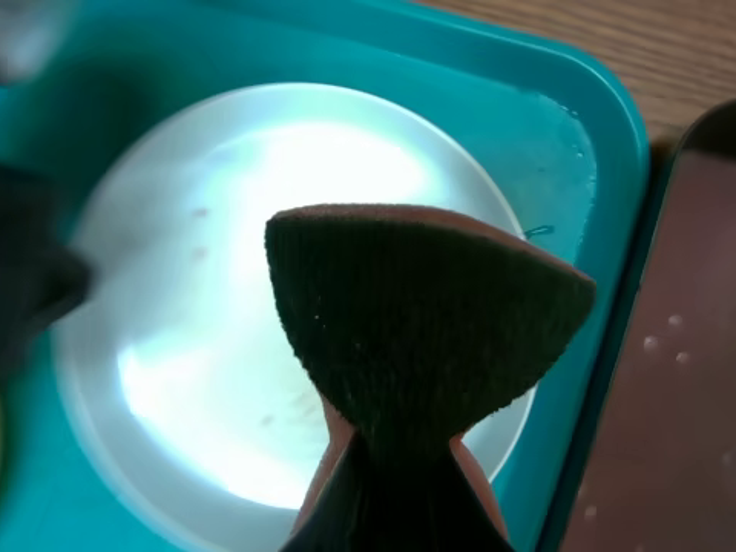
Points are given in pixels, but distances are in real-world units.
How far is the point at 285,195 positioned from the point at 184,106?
59mm

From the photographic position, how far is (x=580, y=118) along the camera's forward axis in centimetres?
19.6

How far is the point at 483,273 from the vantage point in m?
0.078

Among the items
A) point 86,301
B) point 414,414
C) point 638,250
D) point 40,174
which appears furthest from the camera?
point 40,174

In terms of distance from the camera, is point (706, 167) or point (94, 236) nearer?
point (706, 167)

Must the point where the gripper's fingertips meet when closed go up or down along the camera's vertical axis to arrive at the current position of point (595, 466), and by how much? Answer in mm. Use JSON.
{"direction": "down", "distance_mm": 43}

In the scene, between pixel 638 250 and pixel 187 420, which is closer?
pixel 638 250

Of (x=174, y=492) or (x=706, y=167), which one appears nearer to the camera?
(x=706, y=167)

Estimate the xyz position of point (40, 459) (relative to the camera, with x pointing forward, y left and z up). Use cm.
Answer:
(22.9, 14.6, -8.2)

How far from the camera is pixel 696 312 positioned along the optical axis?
0.191 meters

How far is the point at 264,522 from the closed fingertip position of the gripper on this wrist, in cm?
14.5

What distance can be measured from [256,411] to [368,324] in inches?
5.90

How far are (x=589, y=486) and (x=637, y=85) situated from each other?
16.5 cm

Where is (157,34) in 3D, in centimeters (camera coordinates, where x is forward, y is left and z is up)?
(21.8, 9.1, 10.4)

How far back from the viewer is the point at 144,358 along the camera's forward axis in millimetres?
215

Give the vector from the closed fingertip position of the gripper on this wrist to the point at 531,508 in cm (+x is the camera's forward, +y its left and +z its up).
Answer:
(9.5, -5.9, -5.6)

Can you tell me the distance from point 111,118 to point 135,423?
132 millimetres

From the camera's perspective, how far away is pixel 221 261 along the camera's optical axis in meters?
0.213

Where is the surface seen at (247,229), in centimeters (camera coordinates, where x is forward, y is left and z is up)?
(21.3, 5.0, 2.0)

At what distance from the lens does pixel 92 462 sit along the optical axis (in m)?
0.226

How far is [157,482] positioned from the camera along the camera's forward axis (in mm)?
216

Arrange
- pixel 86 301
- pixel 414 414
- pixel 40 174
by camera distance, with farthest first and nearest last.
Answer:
pixel 40 174, pixel 86 301, pixel 414 414

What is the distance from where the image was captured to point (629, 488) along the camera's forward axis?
196 mm

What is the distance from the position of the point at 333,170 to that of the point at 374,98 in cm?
3.4

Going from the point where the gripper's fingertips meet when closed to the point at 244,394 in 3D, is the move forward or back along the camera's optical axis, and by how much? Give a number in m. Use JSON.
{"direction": "forward", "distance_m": 0.117}

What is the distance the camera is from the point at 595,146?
195 millimetres

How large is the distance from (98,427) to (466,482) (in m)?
0.199
